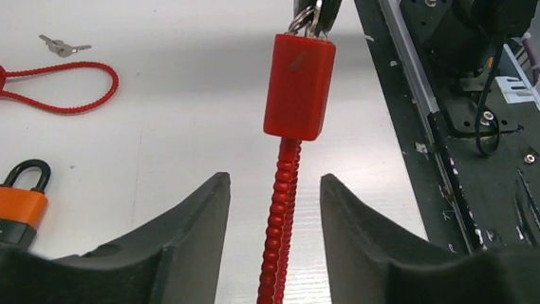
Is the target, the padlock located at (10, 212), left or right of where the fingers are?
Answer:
Going by the photo, left.
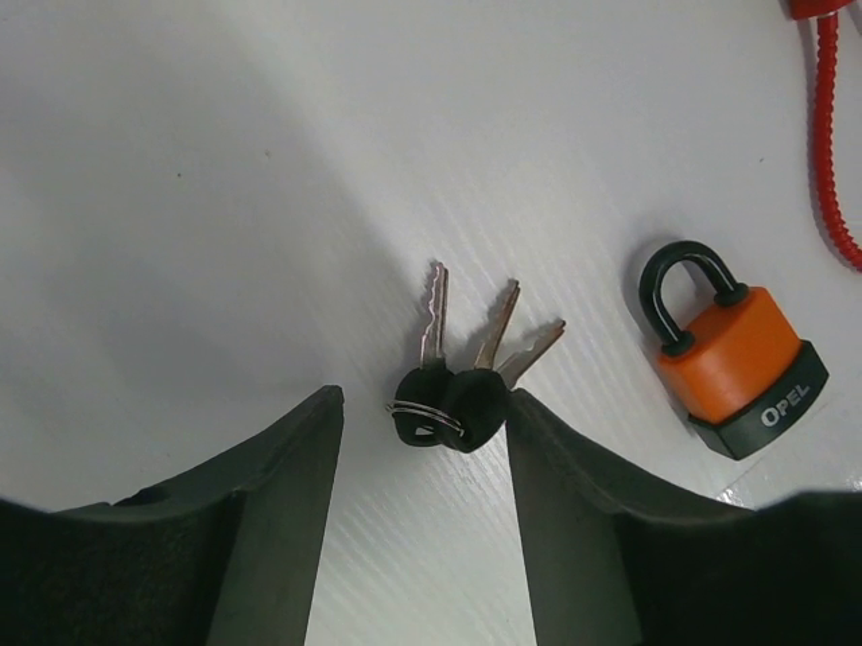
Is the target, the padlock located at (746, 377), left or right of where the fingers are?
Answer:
Going by the photo, right.
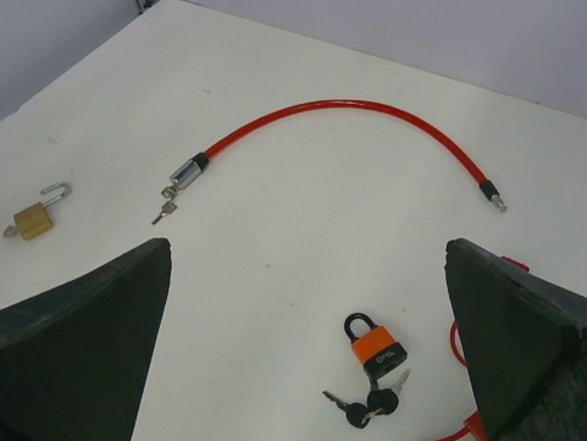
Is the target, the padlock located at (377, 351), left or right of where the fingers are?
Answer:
Going by the photo, right.
